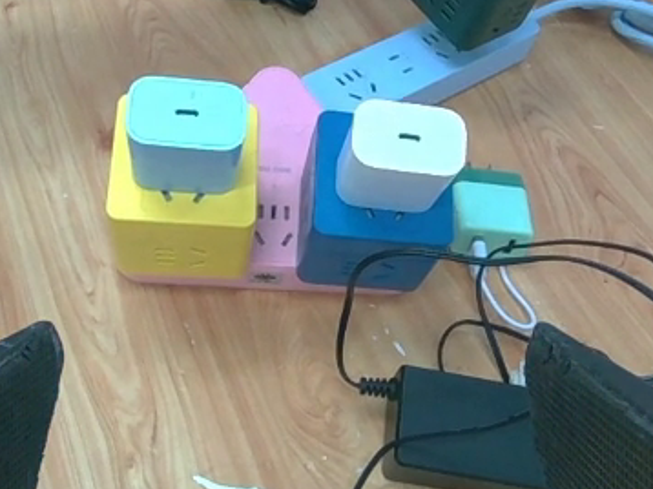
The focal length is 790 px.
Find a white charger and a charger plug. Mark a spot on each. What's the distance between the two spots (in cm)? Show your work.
White charger: at (407, 141), depth ≈ 28.8 cm
Charger plug: at (482, 462), depth ≈ 32.6 cm
Offset in the image plane ≈ 13.3 cm
Depth offset = 32.6 - 28.8 = 3.8 cm
Total distance = sqrt(offset in the image plane^2 + depth offset^2) = sqrt(13.3^2 + 3.8^2) = 13.8 cm
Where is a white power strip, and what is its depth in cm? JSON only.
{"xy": [407, 68], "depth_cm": 46.8}
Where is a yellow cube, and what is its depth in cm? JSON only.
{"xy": [183, 234], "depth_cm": 31.6}
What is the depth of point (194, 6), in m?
0.517
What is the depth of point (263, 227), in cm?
37.8
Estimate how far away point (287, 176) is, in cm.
39.1
